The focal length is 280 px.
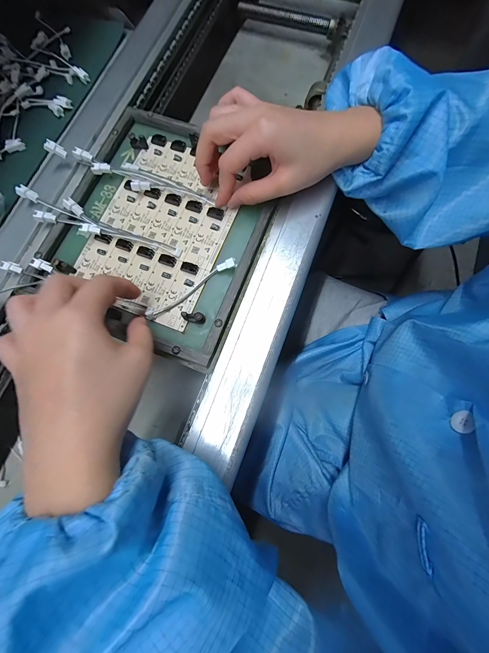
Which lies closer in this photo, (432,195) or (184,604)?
(184,604)

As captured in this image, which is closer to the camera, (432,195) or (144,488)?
(144,488)

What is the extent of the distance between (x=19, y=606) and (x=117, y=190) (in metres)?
0.324

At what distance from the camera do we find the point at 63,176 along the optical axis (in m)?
0.302

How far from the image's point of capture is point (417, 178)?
0.260 meters

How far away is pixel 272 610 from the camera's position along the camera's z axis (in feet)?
0.630

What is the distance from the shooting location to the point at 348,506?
12.01 inches

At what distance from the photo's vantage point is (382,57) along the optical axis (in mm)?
242

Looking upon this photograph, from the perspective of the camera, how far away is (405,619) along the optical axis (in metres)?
0.187

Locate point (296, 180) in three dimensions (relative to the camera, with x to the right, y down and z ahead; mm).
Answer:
(46, -130, 249)

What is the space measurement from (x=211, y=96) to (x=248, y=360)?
1.529 ft

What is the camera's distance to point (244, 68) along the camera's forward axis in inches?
18.43

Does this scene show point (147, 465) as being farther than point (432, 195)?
No

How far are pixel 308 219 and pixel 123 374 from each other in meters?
0.221

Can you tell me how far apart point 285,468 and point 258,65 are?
26.27 inches

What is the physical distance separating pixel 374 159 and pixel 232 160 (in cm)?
12.9

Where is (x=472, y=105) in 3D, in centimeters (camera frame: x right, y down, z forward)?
(19.9, -19.2, 24.3)

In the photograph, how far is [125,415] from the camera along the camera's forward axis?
0.528 feet

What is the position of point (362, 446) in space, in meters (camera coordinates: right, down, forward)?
(0.135, 0.137, 0.320)

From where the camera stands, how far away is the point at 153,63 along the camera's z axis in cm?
34.3

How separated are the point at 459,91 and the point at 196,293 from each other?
0.970 ft

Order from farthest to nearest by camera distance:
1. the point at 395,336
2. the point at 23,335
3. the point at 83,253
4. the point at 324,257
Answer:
the point at 324,257, the point at 395,336, the point at 83,253, the point at 23,335

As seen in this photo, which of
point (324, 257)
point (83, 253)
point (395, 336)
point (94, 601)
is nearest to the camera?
point (94, 601)
